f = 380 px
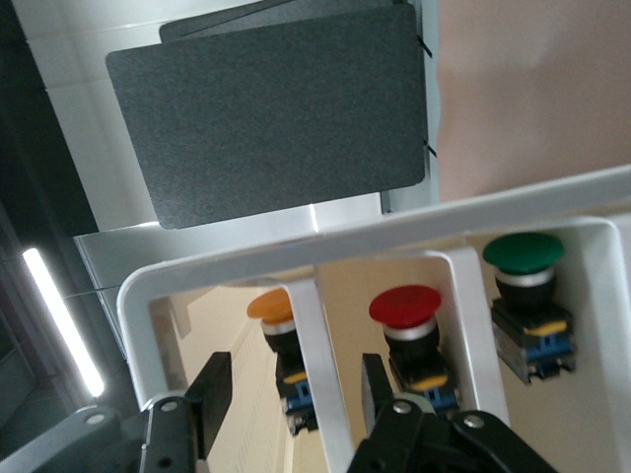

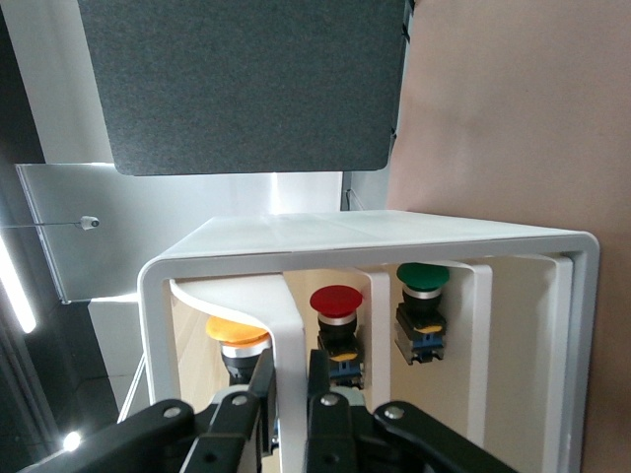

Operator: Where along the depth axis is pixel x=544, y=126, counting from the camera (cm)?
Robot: About 30.5 centimeters
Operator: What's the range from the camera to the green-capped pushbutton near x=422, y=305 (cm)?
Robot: About 28.6 centimeters
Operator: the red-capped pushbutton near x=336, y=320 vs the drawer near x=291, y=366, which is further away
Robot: The red-capped pushbutton
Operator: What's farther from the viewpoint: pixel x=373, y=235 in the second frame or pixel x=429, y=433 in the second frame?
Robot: Pixel x=373, y=235 in the second frame
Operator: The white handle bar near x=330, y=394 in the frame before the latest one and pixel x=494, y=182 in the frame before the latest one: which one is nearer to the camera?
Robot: The white handle bar near x=330, y=394 in the frame before the latest one
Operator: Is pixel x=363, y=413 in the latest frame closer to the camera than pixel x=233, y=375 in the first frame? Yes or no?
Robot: Yes
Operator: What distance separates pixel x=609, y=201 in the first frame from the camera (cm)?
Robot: About 15.1 centimeters
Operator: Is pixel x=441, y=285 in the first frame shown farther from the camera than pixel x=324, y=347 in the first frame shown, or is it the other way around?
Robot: Pixel x=441, y=285 in the first frame shown
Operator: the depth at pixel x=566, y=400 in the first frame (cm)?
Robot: About 21.4 centimeters
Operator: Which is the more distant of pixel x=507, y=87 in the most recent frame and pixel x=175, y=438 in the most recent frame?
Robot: Pixel x=507, y=87 in the most recent frame
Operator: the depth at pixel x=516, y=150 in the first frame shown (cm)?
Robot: About 37.7 centimeters
